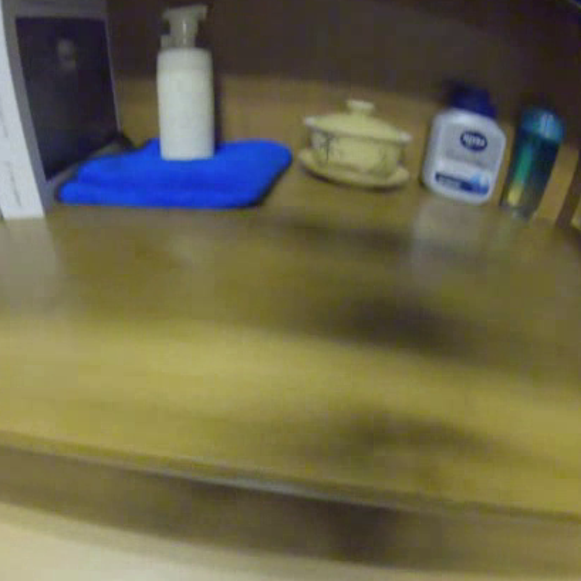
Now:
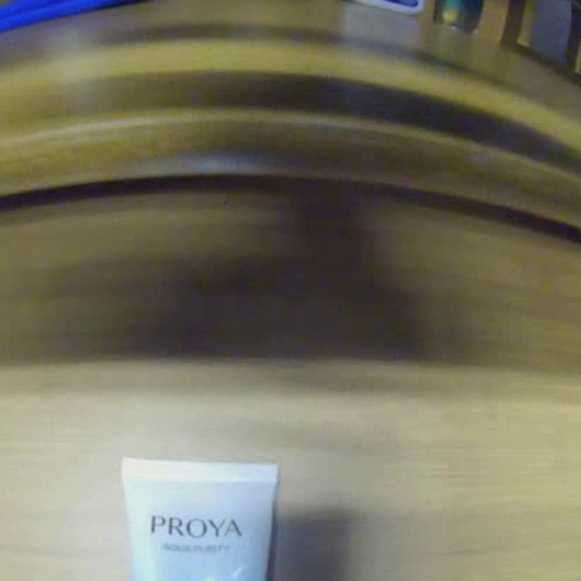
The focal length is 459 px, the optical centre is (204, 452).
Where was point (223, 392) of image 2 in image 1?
[263, 574]
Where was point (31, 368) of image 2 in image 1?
[133, 532]
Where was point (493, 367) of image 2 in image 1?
[461, 570]
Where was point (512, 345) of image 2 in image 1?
[482, 553]
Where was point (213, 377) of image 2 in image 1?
[259, 563]
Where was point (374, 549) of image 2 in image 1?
out of view
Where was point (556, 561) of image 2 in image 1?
out of view
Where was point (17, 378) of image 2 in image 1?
[121, 536]
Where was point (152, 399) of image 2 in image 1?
[215, 572]
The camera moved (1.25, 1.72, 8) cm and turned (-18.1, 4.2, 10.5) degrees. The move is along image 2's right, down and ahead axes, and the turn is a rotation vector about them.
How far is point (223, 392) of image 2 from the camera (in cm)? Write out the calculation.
In image 1: (263, 574)
Lens distortion: too large to triangulate
Depth ≈ 16.2 cm
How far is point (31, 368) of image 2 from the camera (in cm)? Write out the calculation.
In image 1: (133, 532)
Lens distortion: too large to triangulate
Depth ≈ 16.8 cm
